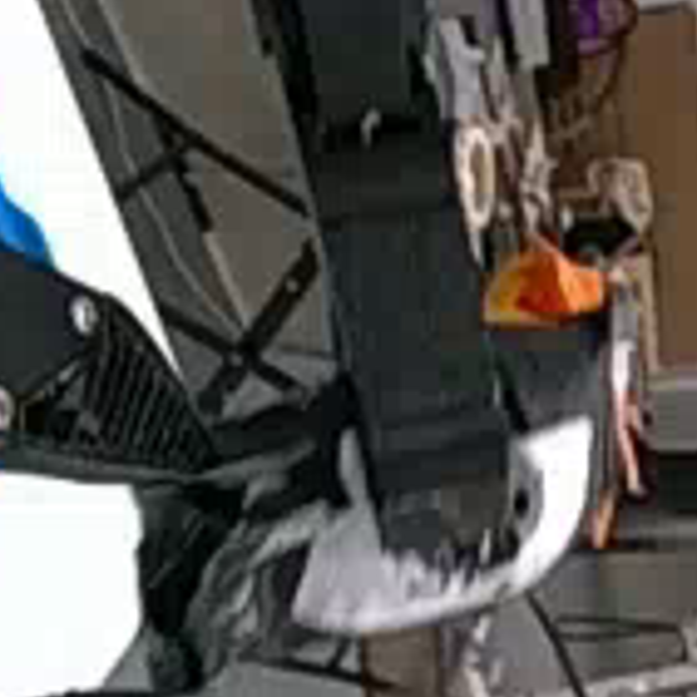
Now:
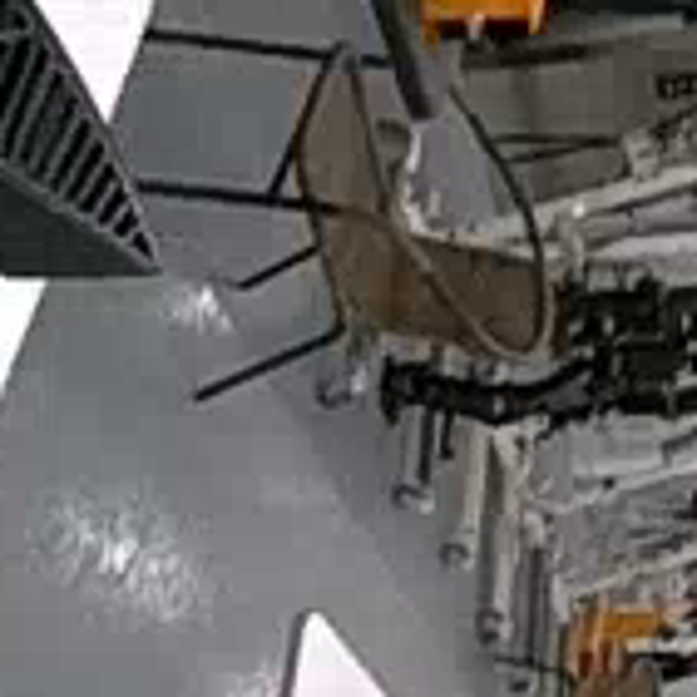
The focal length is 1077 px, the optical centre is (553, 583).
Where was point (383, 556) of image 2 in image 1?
out of view
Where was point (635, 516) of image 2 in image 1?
out of view
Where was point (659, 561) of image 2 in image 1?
out of view
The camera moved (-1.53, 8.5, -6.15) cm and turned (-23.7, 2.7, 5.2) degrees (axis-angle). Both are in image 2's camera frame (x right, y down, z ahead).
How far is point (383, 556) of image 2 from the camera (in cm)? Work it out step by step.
In image 1: out of view, so can't triangulate
Estimated depth ≈ 347.0 cm
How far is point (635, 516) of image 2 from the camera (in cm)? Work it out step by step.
In image 1: out of view, so can't triangulate
Estimated depth ≈ 546.1 cm
